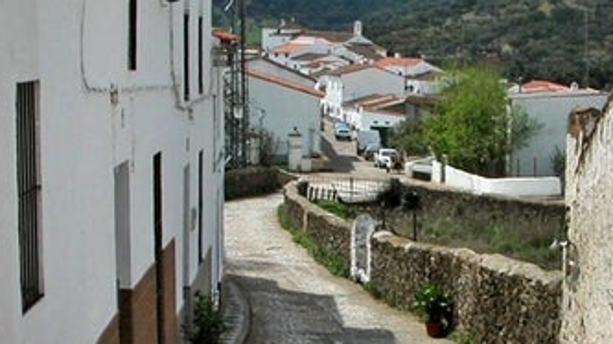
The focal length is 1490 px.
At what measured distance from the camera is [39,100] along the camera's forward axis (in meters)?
8.79

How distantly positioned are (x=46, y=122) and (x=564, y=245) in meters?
6.92

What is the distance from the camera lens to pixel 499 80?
72.6 m

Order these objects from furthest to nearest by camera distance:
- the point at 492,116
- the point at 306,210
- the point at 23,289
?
the point at 492,116 > the point at 306,210 > the point at 23,289

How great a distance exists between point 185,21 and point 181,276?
3179mm

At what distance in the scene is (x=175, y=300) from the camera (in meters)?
15.6

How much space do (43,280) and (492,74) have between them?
214ft

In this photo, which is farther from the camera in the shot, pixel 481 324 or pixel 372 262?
pixel 372 262

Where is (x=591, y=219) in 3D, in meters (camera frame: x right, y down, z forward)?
(2.55, 0.43, 13.32)

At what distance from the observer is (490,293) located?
60.5ft

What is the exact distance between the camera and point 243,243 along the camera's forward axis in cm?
3784

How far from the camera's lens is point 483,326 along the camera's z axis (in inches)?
735

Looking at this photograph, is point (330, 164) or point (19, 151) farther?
point (330, 164)

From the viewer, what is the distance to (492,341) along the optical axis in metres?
18.2

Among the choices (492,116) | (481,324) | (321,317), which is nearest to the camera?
(481,324)

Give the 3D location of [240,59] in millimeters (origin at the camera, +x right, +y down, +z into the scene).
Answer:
(-2005, -3393, 45322)

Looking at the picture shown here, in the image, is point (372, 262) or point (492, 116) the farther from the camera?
point (492, 116)

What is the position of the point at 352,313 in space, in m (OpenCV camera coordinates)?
(0.76, 2.34, 24.55)

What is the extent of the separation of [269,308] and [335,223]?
9.55m

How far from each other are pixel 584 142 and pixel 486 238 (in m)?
25.0

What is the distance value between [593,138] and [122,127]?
434cm

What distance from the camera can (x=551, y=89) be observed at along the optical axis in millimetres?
77701

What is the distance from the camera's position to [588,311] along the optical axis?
13340 millimetres
